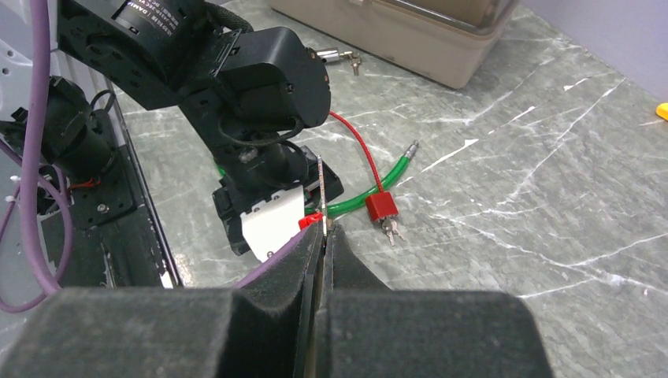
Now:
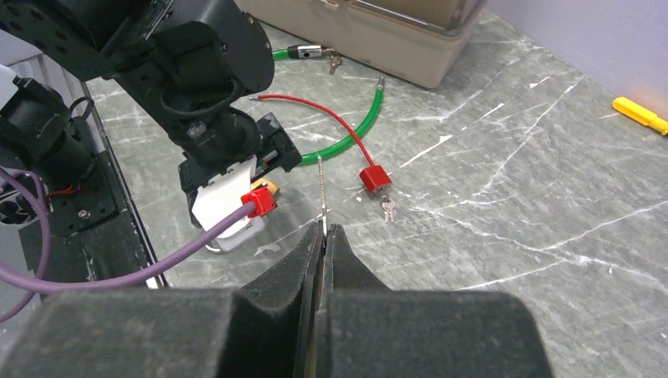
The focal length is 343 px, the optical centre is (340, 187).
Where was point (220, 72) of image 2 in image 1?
moved
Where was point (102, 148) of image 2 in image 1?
[122, 142]
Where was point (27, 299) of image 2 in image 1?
hidden
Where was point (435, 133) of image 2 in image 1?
[460, 136]
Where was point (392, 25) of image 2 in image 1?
[419, 22]
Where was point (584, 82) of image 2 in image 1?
[624, 85]
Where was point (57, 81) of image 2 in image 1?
[84, 77]
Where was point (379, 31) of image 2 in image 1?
[405, 28]
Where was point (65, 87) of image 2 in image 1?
[90, 81]
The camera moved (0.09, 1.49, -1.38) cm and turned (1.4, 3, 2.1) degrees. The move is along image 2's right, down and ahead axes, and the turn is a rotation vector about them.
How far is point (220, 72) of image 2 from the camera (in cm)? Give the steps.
Same point in image 1: it moved, so can't triangulate
Depth by eye ≈ 23.6 cm
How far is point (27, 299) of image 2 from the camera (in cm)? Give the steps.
Same point in image 1: hidden, so can't triangulate
Depth by eye ≈ 38.4 cm
